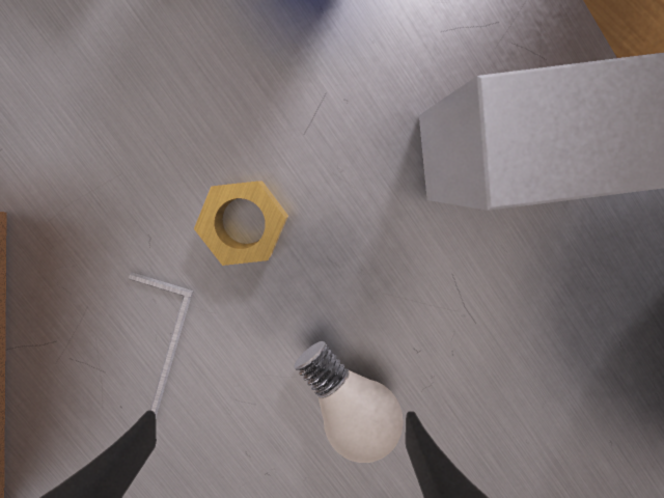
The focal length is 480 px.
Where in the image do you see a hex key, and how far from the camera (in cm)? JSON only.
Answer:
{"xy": [175, 331], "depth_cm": 21.2}

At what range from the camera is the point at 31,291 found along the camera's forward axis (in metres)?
0.212

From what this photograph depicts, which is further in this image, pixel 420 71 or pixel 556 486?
pixel 556 486

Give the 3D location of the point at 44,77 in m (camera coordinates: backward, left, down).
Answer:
(-0.199, 0.119, -0.071)

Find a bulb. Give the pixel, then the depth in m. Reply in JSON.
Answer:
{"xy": [352, 407], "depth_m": 0.192}

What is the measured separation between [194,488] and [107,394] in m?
0.060

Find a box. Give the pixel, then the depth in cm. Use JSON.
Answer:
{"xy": [548, 135], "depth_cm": 13.0}

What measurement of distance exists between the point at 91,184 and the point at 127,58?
0.055 metres

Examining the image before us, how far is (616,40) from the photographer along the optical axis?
20.5 centimetres

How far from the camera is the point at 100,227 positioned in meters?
0.208

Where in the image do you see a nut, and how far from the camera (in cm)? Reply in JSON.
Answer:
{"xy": [218, 232], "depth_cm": 19.6}

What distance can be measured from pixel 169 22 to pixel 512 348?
205 mm

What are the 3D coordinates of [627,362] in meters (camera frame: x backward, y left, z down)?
(-0.223, -0.137, 0.053)

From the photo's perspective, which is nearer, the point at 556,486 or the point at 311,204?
the point at 311,204

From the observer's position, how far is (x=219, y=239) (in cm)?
19.3

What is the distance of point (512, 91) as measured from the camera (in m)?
0.128

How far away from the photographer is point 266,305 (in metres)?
0.215

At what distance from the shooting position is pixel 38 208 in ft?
0.678

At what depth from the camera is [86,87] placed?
0.657ft

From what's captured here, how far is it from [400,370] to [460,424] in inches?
1.53

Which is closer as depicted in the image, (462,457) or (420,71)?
(420,71)
